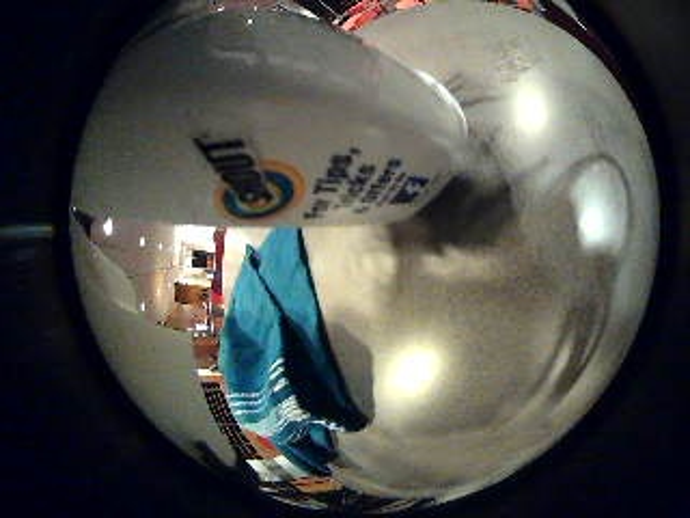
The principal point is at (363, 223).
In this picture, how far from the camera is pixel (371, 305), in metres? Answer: 0.077
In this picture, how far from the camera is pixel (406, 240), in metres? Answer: 0.074
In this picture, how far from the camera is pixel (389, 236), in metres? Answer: 0.080
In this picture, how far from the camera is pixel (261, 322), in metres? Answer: 0.125
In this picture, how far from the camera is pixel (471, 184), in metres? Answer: 0.060
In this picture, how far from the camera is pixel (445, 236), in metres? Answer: 0.063
